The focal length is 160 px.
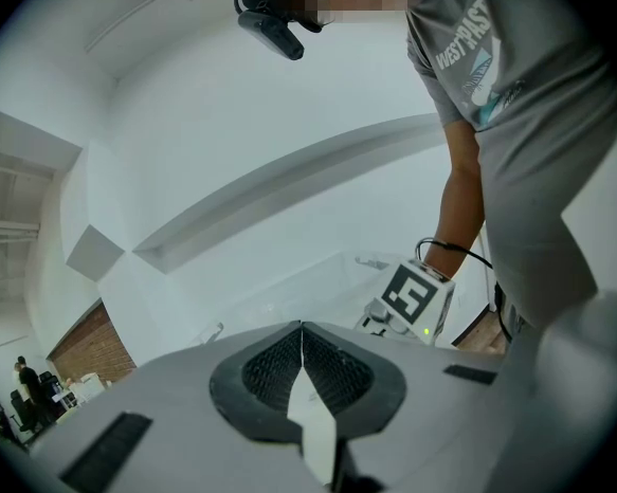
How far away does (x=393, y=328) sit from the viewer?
18.6cm

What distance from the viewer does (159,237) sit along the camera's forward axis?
558mm

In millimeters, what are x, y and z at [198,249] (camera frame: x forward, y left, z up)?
(664, 521, -15)

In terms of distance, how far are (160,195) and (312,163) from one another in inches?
27.12

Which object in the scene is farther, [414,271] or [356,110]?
[356,110]

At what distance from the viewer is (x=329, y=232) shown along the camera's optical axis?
737mm

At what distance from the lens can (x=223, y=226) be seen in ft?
2.21

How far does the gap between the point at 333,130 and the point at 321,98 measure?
164 millimetres

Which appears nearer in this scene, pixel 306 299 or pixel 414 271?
pixel 414 271

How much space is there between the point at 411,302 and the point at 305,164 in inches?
28.16

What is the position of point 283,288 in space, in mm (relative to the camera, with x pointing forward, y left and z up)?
(726, 118, -196)

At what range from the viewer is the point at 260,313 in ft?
2.35

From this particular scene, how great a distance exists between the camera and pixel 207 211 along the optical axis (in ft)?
2.08

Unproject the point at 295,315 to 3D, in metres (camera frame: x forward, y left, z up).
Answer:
(0.742, 0.060, -0.339)

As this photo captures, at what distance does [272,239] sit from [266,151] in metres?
0.37

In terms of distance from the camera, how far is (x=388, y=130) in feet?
2.25

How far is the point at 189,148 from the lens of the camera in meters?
0.49

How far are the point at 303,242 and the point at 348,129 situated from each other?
51.9 centimetres

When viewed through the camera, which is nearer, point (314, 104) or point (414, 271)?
point (414, 271)

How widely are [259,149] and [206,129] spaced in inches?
10.54

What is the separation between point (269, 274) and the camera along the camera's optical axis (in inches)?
28.17
